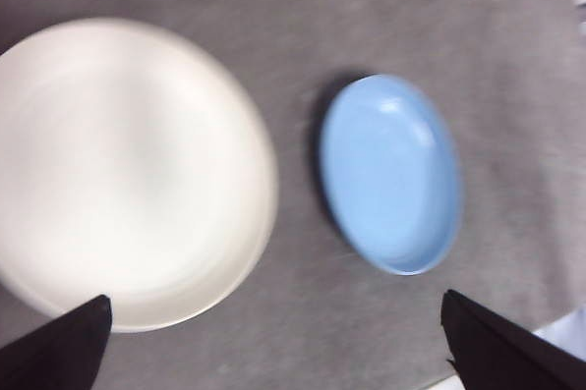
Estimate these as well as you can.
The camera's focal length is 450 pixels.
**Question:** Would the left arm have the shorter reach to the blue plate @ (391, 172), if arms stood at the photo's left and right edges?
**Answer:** no

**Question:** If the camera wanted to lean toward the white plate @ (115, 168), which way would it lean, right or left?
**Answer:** left

